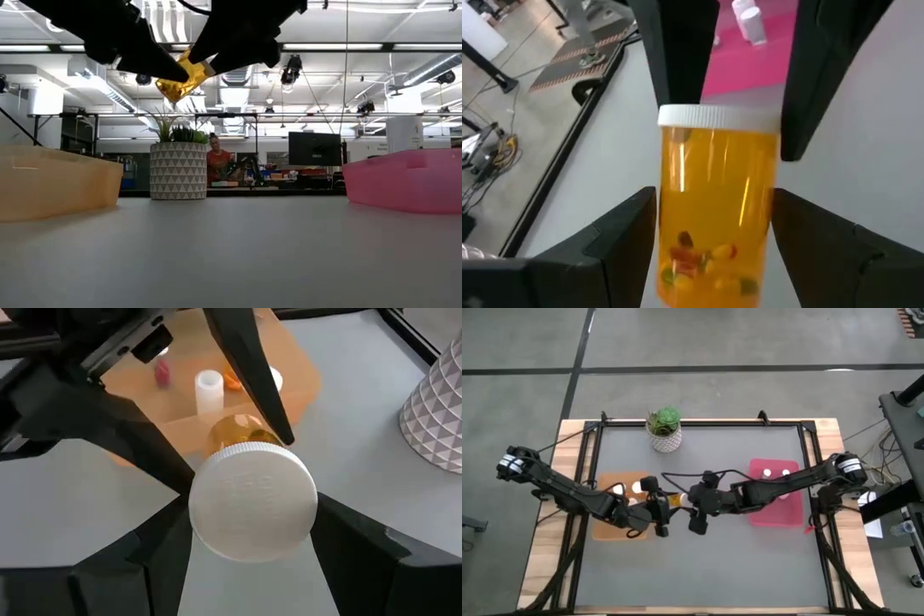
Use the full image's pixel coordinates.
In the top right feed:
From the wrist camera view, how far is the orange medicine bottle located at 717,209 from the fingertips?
1.8cm.
